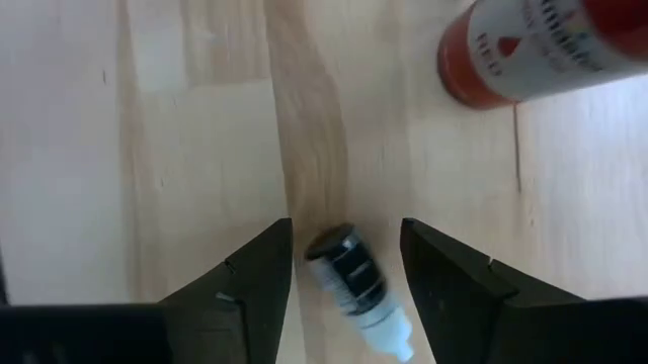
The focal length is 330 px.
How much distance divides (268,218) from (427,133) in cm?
6.2

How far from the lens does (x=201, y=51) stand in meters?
0.107

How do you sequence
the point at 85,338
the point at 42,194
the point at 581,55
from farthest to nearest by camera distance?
the point at 42,194, the point at 581,55, the point at 85,338

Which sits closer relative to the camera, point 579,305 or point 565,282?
point 579,305

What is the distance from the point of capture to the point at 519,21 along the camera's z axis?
0.071 meters

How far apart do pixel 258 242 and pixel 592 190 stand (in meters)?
0.119

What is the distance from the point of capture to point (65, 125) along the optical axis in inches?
4.21

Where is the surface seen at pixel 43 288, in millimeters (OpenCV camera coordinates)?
(-94, 37, 110)

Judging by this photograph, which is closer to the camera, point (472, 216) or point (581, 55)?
point (581, 55)

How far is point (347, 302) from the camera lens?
10.3 centimetres

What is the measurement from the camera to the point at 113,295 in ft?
0.366

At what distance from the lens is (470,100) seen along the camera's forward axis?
0.349 feet

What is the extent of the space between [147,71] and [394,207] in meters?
0.094

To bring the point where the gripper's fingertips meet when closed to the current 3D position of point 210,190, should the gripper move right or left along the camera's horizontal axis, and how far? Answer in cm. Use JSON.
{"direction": "left", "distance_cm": 4.8}

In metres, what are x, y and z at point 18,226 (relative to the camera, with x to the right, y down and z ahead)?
(-0.101, 0.016, 0.108)

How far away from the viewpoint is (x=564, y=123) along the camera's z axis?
0.115 m

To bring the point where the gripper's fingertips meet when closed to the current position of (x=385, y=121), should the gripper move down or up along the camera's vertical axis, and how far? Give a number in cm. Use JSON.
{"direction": "up", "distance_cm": 3.8}

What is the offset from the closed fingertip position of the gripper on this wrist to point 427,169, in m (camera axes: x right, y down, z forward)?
(0.026, -0.022, 0.005)

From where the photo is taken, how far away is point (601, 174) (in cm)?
11.7

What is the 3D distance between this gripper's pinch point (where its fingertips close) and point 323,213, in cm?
1.3

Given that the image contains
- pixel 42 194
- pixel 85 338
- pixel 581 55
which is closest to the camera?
pixel 85 338

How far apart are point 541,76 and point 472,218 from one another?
55 mm

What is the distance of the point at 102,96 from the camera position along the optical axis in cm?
10.7

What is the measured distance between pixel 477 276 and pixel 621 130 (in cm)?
9.4

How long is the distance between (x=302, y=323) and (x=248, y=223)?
4.0cm

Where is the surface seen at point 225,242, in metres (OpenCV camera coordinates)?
(-0.033, 0.022, 0.112)

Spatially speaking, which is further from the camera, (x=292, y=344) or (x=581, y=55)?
(x=292, y=344)
